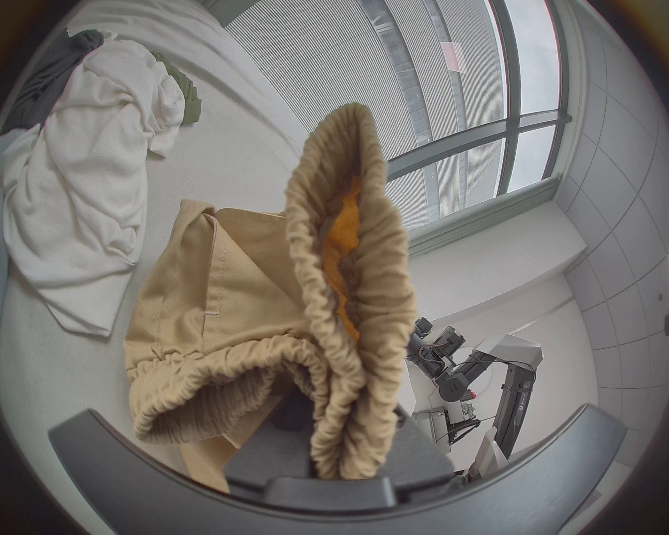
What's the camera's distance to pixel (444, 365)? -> Depth: 0.33 m.
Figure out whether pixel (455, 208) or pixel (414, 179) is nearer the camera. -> Pretty sure it's pixel (414, 179).
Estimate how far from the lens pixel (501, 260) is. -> That's 1.52 m.
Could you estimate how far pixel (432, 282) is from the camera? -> Approximately 1.81 m.
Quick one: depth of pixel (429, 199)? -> Maybe 1.50 m.
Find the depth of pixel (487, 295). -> Pixel (487, 295) sits about 1.50 m away.
